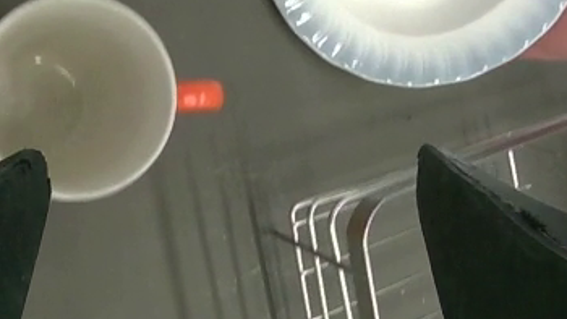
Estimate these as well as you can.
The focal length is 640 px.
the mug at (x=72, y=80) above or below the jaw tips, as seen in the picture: above
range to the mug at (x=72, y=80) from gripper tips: 21.7 cm
